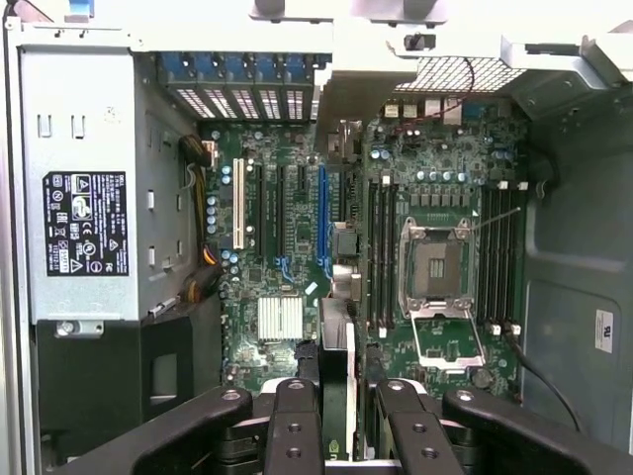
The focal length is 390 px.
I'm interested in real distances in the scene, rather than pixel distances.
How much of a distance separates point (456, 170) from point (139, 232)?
0.297 metres

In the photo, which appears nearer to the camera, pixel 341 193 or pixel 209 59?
pixel 209 59

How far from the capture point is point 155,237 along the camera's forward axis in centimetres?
27.3

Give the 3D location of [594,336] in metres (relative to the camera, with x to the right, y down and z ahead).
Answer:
(0.217, 0.073, 0.299)

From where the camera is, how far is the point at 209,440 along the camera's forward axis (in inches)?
3.60

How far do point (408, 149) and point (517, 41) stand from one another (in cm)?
14.5

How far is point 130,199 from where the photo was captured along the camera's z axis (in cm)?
23.8

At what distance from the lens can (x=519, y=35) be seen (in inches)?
9.87

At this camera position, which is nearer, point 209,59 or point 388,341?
point 209,59

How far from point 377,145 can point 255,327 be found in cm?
21.7

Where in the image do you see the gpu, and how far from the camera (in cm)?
(336, 367), 12.4 cm

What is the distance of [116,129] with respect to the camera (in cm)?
23.4

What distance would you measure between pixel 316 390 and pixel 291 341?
28.6 centimetres

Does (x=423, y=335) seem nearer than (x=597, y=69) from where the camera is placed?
No

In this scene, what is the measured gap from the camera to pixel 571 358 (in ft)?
1.073

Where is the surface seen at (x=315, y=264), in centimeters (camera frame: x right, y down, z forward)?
(0.0, 2.2, 38.8)

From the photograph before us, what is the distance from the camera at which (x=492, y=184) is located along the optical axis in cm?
38.2

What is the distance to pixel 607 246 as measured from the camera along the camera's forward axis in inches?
11.15
